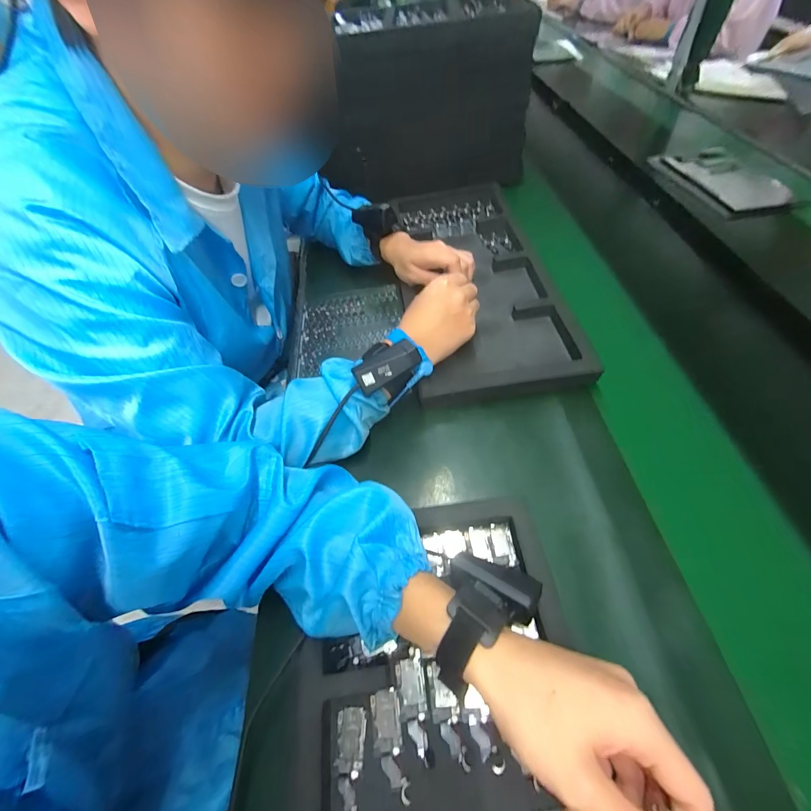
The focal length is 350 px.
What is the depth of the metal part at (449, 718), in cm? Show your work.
Edges: (432, 662), (461, 763)
Physical span: about 8.1 cm
Apparent span = sqrt((461 - 432)^2 + (763 - 662)^2) = 105 px
Distance from the camera = focal length * physical span / apparent span = 350 * 8.1 / 105 = 27.0 cm
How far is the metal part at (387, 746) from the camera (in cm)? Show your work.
Edges: (390, 687), (406, 806)
Physical span: about 9.1 cm
Apparent span = sqrt((406 - 390)^2 + (806 - 687)^2) = 120 px
Distance from the camera = focal length * physical span / apparent span = 350 * 9.1 / 120 = 26.5 cm
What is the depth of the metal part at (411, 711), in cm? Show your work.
Edges: (408, 657), (419, 758)
Physical span: about 8.0 cm
Apparent span = sqrt((419 - 408)^2 + (758 - 657)^2) = 102 px
Distance from the camera = focal length * physical span / apparent span = 350 * 8.0 / 102 = 27.5 cm
